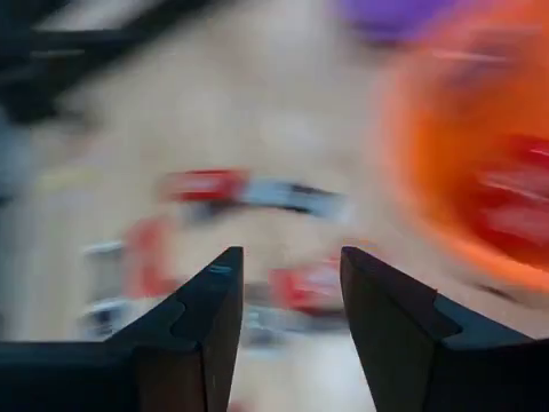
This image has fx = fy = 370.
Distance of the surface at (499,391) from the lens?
Around 4.9 cm.
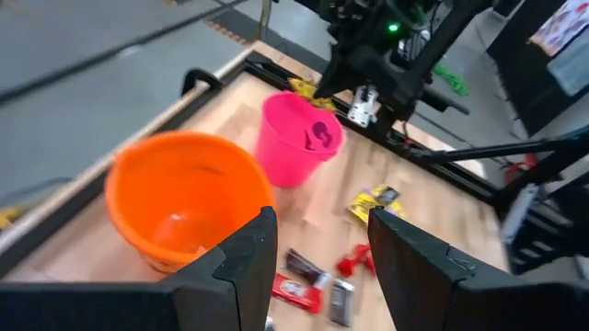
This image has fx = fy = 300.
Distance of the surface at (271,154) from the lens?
Around 48.8 cm.
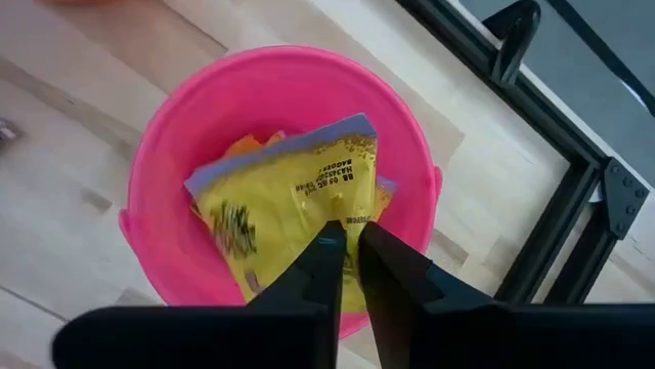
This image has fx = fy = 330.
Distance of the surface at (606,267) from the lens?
Around 34.3 cm.
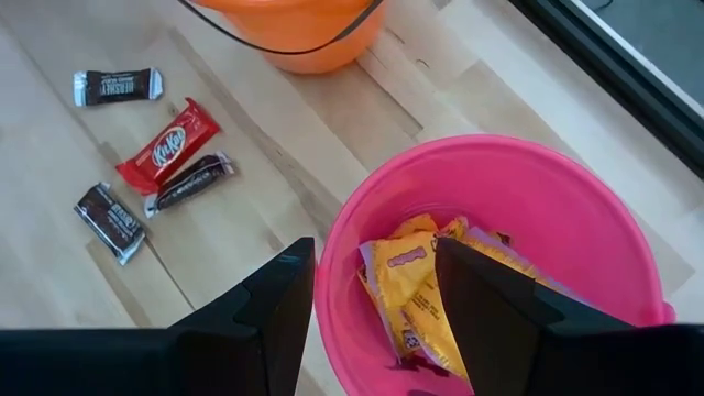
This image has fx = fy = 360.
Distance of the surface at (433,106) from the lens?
Around 29.0 cm.
